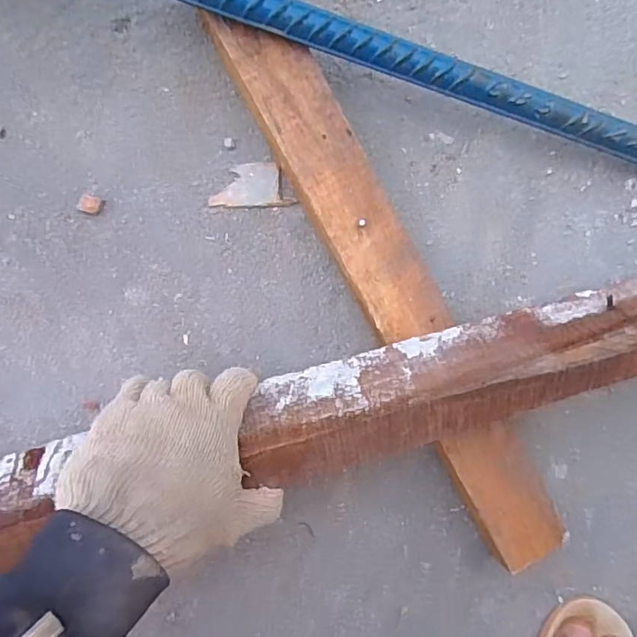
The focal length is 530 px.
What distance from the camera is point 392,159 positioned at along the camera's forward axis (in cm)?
42.3

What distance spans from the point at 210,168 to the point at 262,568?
314 millimetres

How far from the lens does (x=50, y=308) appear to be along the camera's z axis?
1.306ft

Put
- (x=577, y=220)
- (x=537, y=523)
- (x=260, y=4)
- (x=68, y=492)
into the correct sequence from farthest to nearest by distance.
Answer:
(x=577, y=220)
(x=537, y=523)
(x=260, y=4)
(x=68, y=492)

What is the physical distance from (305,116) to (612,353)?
0.26 metres

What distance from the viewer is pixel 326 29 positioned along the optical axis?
14.31 inches

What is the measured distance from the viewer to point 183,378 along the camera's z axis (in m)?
0.33

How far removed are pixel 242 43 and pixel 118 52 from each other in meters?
0.10

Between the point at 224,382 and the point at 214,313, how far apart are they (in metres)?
0.09

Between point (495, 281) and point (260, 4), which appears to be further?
point (495, 281)

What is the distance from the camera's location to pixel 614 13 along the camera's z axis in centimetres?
43.4

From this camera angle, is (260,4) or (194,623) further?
(194,623)

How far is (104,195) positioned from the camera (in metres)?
0.40

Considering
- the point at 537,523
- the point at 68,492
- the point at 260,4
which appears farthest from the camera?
the point at 537,523

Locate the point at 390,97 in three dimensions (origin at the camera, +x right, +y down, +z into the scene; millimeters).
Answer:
(58, -177, 423)

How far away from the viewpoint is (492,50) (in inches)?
16.82

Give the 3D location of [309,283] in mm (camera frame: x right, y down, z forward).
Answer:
(-7, -27, 417)

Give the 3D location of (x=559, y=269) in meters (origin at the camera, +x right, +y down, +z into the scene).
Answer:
(0.200, -0.041, 0.434)

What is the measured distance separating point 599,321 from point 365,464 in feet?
0.66

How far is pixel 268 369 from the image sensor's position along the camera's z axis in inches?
16.06

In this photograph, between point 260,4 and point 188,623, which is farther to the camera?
point 188,623

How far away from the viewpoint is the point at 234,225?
40.9 centimetres

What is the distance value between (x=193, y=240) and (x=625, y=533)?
0.43 meters
